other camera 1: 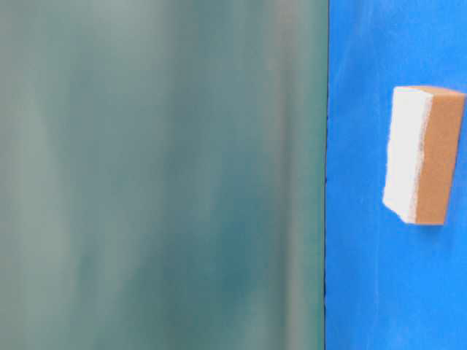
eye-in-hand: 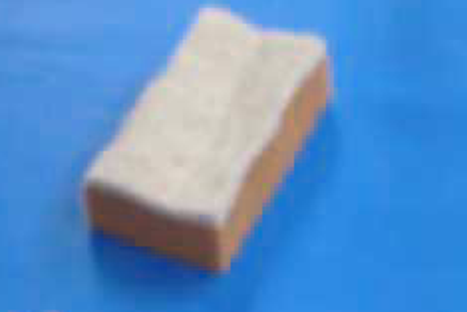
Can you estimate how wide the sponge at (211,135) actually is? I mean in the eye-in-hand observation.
6.1 centimeters
